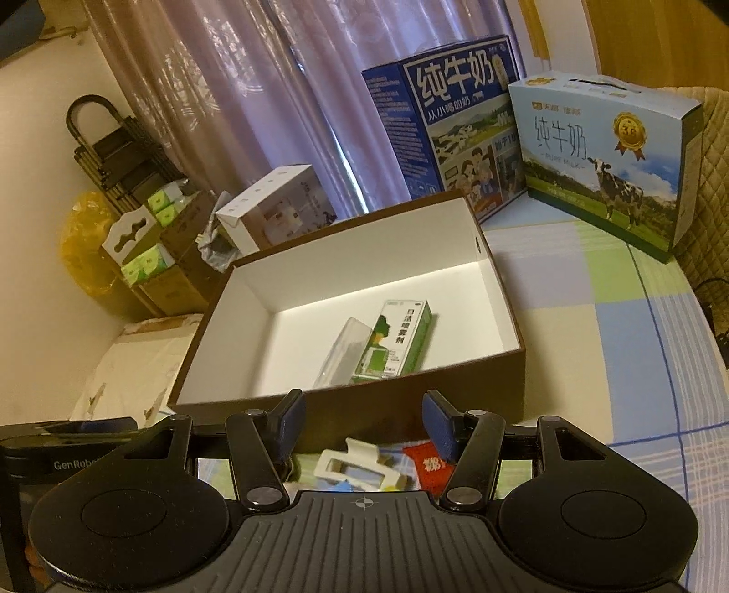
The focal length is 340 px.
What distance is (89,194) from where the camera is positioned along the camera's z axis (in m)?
1.186

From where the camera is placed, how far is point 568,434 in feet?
0.245

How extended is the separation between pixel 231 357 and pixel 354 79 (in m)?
1.292

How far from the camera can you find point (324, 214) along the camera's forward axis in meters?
0.681

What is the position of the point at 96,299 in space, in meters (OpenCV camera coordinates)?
(-1.383, -0.087, 1.362)

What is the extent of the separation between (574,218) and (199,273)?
123.8 centimetres

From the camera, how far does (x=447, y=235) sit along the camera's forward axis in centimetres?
43.3

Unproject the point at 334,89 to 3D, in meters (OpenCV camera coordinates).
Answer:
(-0.129, -0.959, 1.214)

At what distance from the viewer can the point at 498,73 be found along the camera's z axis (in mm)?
389

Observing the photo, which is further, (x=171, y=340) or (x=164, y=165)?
(x=164, y=165)

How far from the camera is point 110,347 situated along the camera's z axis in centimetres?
143.0

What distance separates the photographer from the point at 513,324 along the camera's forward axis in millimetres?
239

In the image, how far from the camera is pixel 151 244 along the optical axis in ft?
3.984

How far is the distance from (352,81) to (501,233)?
3.741 feet

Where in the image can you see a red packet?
(433,465)

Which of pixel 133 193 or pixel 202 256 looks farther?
pixel 133 193

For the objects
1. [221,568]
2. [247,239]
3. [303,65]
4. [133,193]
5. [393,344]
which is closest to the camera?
[221,568]

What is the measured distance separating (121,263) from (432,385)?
149.8cm
